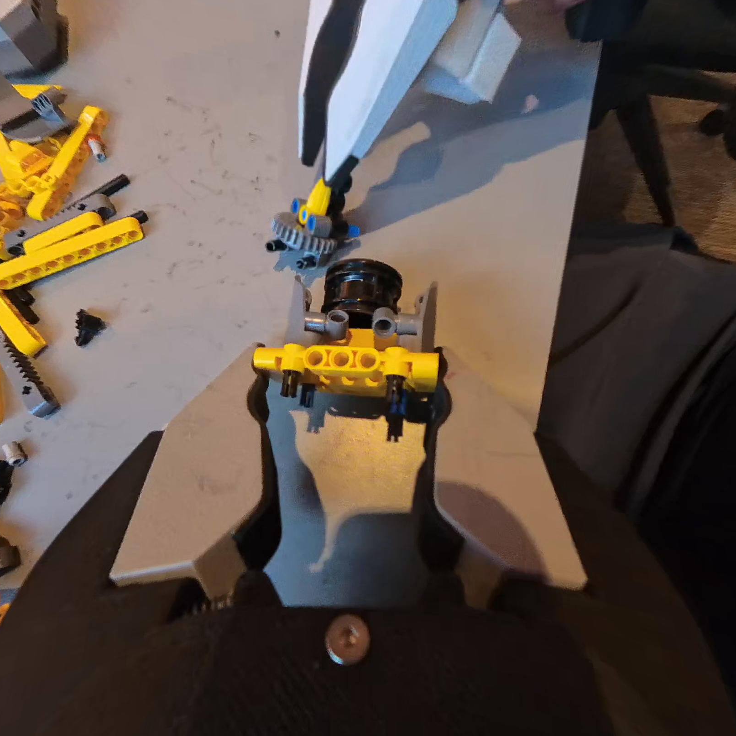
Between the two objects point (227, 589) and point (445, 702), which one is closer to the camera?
point (445, 702)

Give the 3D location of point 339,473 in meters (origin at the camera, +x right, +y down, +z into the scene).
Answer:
(-0.012, 0.042, 0.144)

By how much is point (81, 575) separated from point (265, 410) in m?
0.06

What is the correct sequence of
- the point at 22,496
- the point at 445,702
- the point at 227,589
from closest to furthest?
1. the point at 445,702
2. the point at 227,589
3. the point at 22,496

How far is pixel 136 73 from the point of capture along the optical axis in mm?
212

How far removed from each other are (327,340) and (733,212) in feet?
3.99

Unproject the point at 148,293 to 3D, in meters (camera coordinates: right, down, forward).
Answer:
(-0.106, -0.035, 0.172)

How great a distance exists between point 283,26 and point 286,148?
0.09 m

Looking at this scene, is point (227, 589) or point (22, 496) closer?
point (227, 589)

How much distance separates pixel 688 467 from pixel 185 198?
29.4cm

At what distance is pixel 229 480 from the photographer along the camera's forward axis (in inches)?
2.97

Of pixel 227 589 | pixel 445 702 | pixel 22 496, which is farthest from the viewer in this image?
pixel 22 496

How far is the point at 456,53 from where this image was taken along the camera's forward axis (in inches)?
5.11

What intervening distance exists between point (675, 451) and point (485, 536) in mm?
206

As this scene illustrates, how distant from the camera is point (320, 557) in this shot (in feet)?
0.44

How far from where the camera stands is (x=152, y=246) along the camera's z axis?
17.9 cm

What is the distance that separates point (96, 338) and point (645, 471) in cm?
29.6

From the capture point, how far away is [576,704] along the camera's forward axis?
44 mm

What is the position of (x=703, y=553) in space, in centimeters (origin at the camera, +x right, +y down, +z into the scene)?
(15.1, 8.4, 17.1)

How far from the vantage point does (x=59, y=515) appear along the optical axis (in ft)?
0.47

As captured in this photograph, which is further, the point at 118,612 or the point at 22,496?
the point at 22,496

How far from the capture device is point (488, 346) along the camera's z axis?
0.512 ft

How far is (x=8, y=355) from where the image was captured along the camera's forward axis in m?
0.16
